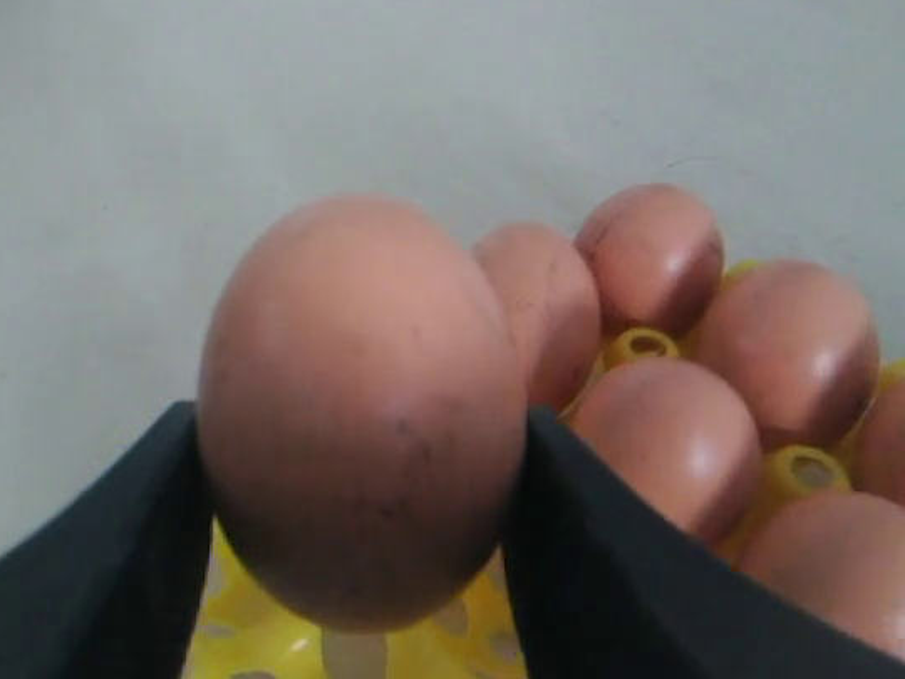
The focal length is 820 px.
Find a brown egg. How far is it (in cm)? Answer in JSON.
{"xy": [362, 393], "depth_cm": 9.0}
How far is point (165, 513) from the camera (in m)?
0.093
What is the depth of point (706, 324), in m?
0.218
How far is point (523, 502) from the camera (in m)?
0.106
